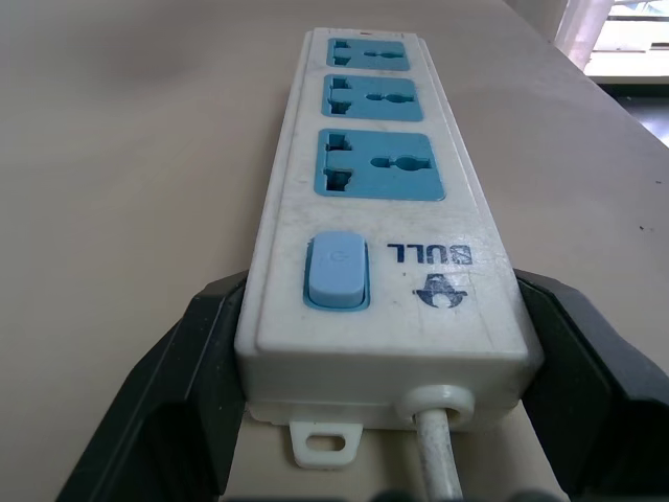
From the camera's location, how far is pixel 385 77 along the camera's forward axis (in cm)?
15.4

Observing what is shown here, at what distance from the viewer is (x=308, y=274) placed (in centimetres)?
8.4

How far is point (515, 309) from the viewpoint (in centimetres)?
8.0

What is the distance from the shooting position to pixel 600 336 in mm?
68

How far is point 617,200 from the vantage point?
0.530ft

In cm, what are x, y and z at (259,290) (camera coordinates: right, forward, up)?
(-1.5, 8.3, -0.7)

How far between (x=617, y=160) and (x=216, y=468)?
20.0 cm

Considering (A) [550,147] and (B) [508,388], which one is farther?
(A) [550,147]

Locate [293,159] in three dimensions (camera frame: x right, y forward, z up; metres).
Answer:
(-0.012, 0.115, 0.026)

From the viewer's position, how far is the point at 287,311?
3.07 inches

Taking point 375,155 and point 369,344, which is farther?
point 375,155

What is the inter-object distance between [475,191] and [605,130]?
0.140 meters

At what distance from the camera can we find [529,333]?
0.252 feet

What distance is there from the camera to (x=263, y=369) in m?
0.076

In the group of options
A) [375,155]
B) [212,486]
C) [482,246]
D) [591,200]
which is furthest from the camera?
[591,200]

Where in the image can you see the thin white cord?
(437, 459)

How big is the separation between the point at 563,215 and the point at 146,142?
16.9 centimetres

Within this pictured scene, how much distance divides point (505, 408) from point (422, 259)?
0.114 feet
